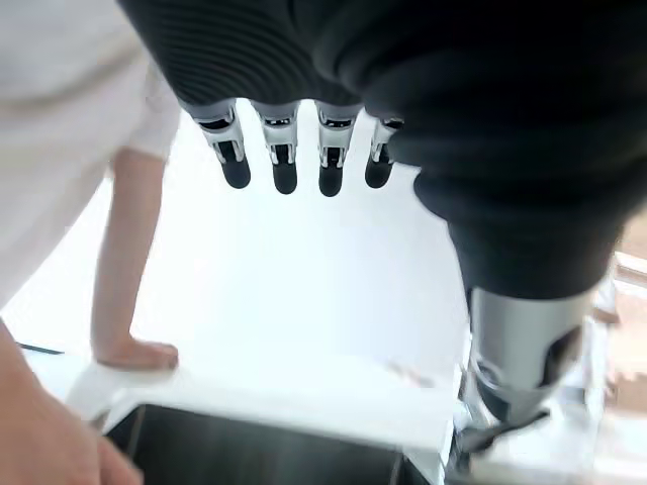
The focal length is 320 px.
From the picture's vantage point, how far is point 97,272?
525 millimetres

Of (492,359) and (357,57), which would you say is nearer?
(357,57)

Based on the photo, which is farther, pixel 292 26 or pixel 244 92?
pixel 244 92

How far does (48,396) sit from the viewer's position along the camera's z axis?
17.9 cm

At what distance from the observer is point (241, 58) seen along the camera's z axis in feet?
0.230

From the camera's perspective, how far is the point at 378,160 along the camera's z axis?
0.174 meters

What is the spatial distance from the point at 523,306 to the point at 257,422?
405 mm

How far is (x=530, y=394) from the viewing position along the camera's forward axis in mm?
98

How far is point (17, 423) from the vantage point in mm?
159

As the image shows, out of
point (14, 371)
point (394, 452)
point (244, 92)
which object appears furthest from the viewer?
point (394, 452)

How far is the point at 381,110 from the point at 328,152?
0.385 feet

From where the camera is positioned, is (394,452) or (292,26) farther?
(394,452)

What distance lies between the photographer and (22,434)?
159 mm

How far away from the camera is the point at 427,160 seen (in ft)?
0.203

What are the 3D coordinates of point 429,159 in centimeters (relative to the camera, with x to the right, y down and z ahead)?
(2.0, -2.0, 6.1)

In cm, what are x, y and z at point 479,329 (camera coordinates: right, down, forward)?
(4.1, 1.9, 8.5)

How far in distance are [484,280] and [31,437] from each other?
22.7 centimetres

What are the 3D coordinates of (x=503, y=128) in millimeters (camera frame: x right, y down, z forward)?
(28, -21, 50)

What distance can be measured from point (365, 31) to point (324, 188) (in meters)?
0.168

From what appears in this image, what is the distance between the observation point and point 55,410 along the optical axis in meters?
0.178

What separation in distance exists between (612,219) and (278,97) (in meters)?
0.078

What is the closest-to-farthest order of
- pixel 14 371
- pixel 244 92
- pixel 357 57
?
pixel 357 57, pixel 244 92, pixel 14 371
